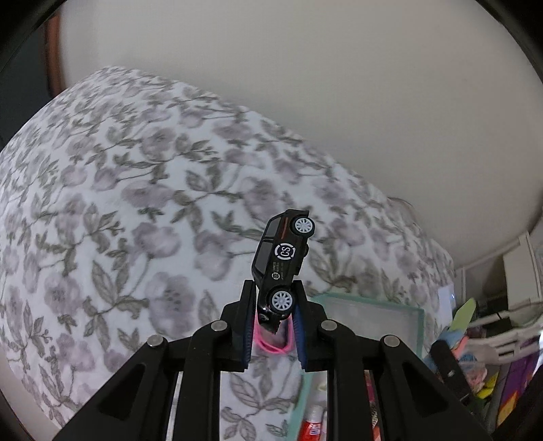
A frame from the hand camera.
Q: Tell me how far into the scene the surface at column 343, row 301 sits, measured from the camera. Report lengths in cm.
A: roughly 27cm
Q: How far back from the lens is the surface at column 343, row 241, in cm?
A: roughly 32cm
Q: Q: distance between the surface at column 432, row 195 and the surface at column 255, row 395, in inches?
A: roughly 21in
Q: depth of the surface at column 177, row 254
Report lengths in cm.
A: roughly 24cm
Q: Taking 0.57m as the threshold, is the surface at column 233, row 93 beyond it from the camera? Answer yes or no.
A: no
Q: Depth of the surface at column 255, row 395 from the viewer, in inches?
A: roughly 8in
